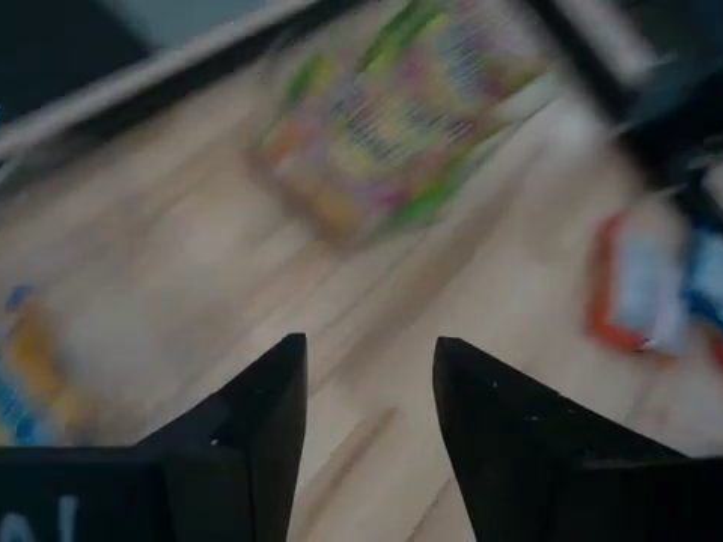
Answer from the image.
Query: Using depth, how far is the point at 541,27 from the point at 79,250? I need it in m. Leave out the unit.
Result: 0.626
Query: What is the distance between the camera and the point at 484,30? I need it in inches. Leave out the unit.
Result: 17.2
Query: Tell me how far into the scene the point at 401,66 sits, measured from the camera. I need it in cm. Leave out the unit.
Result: 41.8
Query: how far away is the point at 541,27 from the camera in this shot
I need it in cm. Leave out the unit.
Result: 65.7
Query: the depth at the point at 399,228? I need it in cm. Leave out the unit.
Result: 46.2
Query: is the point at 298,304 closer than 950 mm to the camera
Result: Yes.
